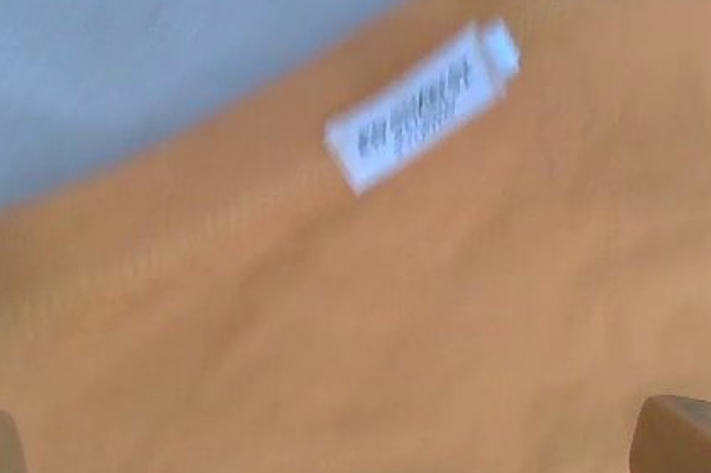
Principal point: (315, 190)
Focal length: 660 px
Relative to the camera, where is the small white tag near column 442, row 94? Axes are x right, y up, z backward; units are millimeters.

29, 22, -154

